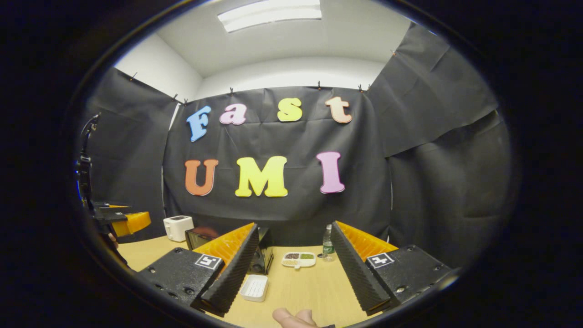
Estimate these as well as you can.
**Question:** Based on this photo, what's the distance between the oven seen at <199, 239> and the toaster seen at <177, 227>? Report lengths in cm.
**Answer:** About 32.3 cm

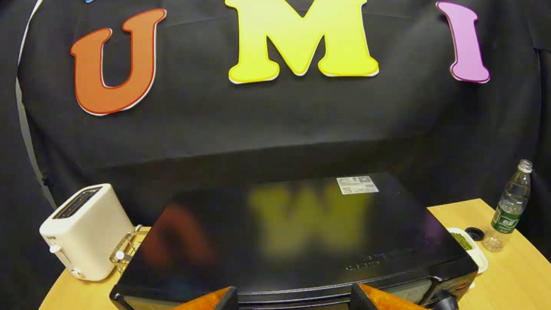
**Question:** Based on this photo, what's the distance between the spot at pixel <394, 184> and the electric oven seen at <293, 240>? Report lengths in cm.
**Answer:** About 17.1 cm

